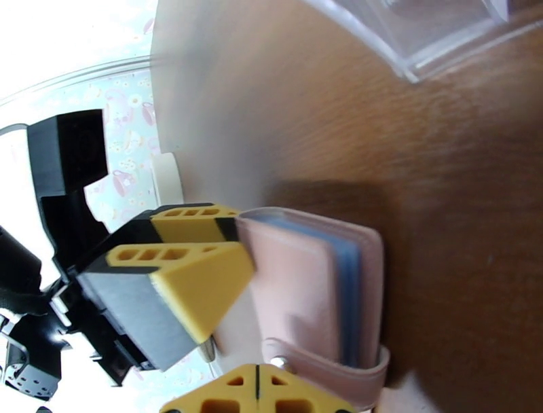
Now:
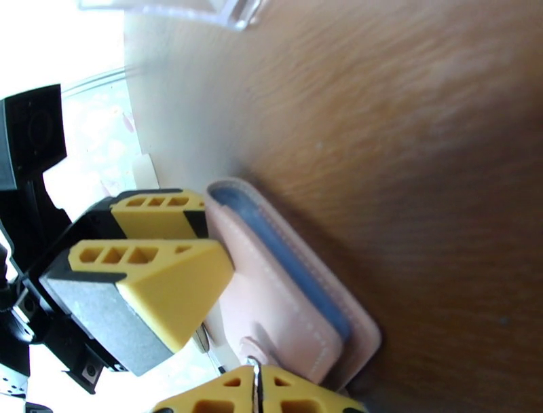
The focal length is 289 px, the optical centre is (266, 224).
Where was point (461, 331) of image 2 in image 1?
on the gripper
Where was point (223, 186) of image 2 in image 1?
moved
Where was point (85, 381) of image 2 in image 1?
on the gripper
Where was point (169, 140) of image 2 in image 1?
[210, 149]
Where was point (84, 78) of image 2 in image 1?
[104, 63]
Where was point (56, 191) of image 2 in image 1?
hidden
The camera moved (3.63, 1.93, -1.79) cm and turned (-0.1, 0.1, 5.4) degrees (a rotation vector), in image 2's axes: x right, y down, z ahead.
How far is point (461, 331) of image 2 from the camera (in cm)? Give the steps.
Match in image 1: it moves with the camera, so can't triangulate
Estimated depth ≈ 4.1 cm
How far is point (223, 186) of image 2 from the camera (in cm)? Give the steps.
Match in image 1: it moved, so can't triangulate
Estimated depth ≈ 10.2 cm
